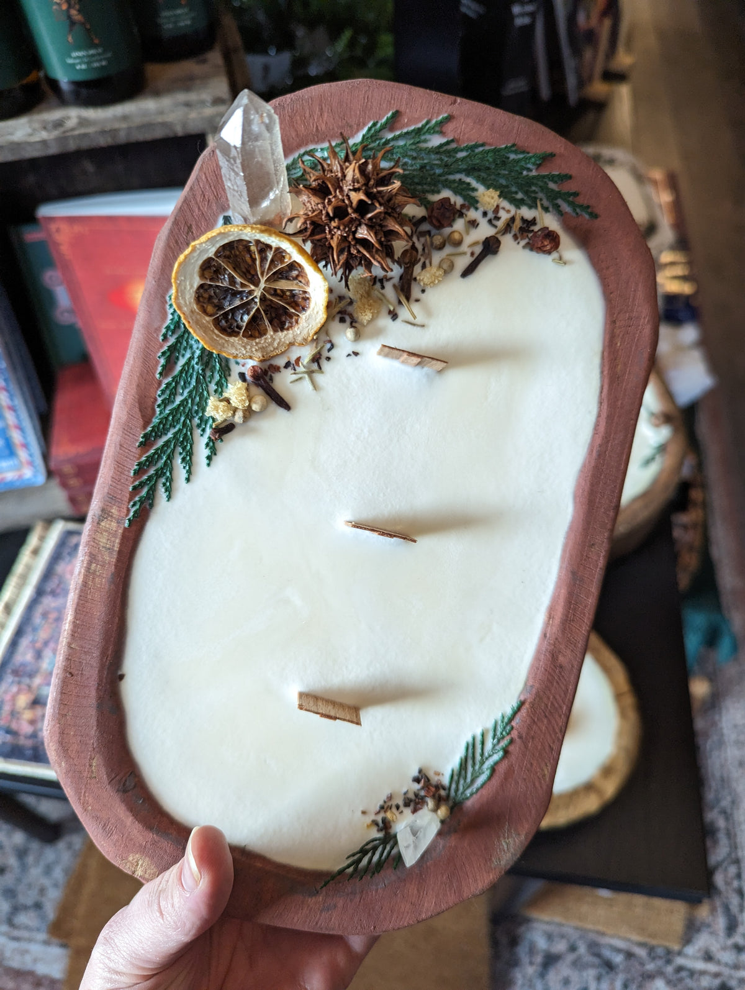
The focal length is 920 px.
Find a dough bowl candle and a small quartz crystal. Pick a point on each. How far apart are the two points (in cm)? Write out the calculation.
Dough bowl candle: pixel (357, 503), depth ≈ 28.7 cm
Small quartz crystal: pixel (253, 163), depth ≈ 25.7 cm
Gap in the image plane ≈ 9.9 cm
Depth gap = 28.7 − 25.7 = 3.0 cm
Distance = √(gap in the image plane² + depth gap²) = √(9.9² + 3.0²) = 10.3 cm
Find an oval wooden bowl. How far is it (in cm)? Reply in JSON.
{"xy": [563, 626], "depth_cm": 28.5}
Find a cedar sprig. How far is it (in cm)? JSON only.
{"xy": [459, 166], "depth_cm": 28.1}
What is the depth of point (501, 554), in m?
0.29
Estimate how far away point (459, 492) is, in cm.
28.8
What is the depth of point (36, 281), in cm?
41.5
